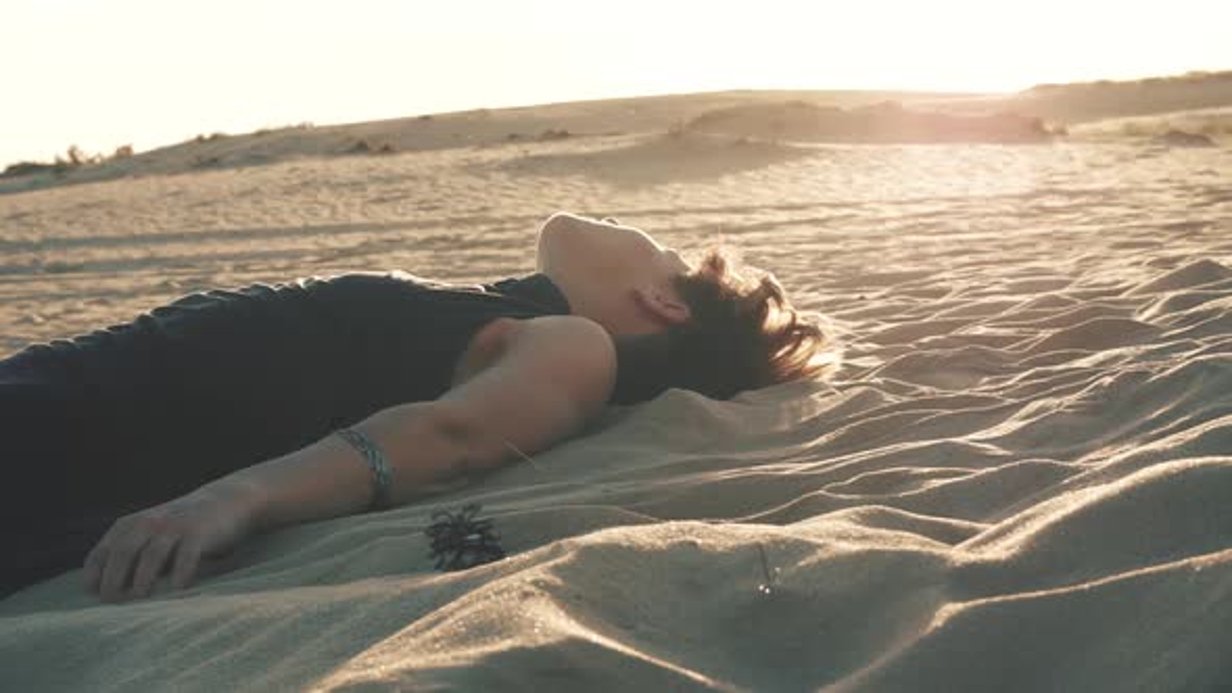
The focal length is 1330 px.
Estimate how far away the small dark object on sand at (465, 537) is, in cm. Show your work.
Endpoints: (427, 545), (496, 529)
True size ≈ 11.4 cm
Apparent size = √((496 - 427)² + (545 - 529)²) = 71 px
Depth = focal length · true size / apparent size = 1330 · 11.4 / 71 = 213.5 cm
